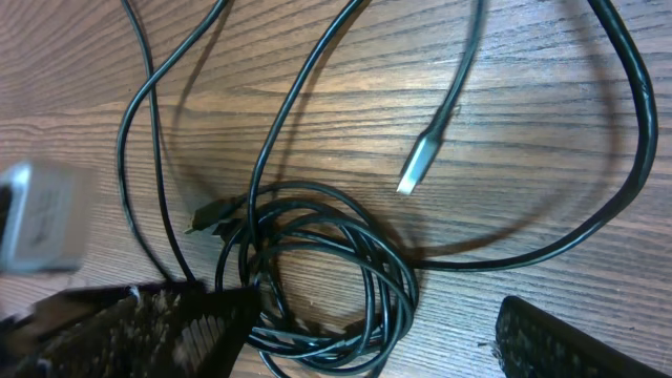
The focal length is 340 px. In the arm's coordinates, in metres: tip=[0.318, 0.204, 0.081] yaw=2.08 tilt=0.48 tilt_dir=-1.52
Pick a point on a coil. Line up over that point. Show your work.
Coil: at (316, 267)
Going straight down, the gripper lands at: (407, 220)
Error right in the image ≈ -0.054 m
Error up in the image ≈ -0.037 m
Image right, in the arm's axes = (cos(yaw), sin(yaw)) = (cos(2.08), sin(2.08)) = (-0.487, 0.873)
Image up, in the arm's axes = (-sin(yaw), cos(yaw)) = (-0.873, -0.487)
Move = error right · image right + error up · image up = -0.054 · (-0.487, 0.873) + (-0.037) · (-0.873, -0.487) = (0.059, -0.029) m
Goal = tip + move = (0.318, 0.204) + (0.059, -0.029) = (0.377, 0.175) m
Distance to move = √(0.059² + (-0.029)²) = 0.066 m
Lined up to begin with (within 0.02 m)? 0.066 ≥ 0.02, so no
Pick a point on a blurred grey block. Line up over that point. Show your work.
Blurred grey block: at (37, 214)
Going straight down, the gripper lands at: (407, 220)
Error right in the image ≈ -0.114 m
Error up in the image ≈ 0.017 m
Image right, in the arm's axes = (cos(yaw), sin(yaw)) = (cos(2.08), sin(2.08)) = (-0.487, 0.873)
Image up, in the arm's axes = (-sin(yaw), cos(yaw)) = (-0.873, -0.487)
Move = error right · image right + error up · image up = -0.114 · (-0.487, 0.873) + 0.017 · (-0.873, -0.487) = (0.041, -0.108) m
Goal = tip + move = (0.318, 0.204) + (0.041, -0.108) = (0.359, 0.096) m
Distance to move = √(0.041² + (-0.108)²) = 0.116 m
Lined up to begin with (within 0.02 m)? 0.116 ≥ 0.02, so no
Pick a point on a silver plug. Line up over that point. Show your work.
Silver plug: at (420, 166)
Going straight down, the gripper lands at: (407, 220)
Error right in the image ≈ 0.004 m
Error up in the image ≈ 0.028 m
Image right, in the arm's axes = (cos(yaw), sin(yaw)) = (cos(2.08), sin(2.08)) = (-0.487, 0.873)
Image up, in the arm's axes = (-sin(yaw), cos(yaw)) = (-0.873, -0.487)
Move = error right · image right + error up · image up = 0.004 · (-0.487, 0.873) + 0.028 · (-0.873, -0.487) = (-0.026, -0.010) m
Goal = tip + move = (0.318, 0.204) + (-0.026, -0.010) = (0.292, 0.194) m
Distance to move = √((-0.026)² + (-0.010)²) = 0.028 m
Lined up to begin with (within 0.02 m)? 0.028 ≥ 0.02, so no
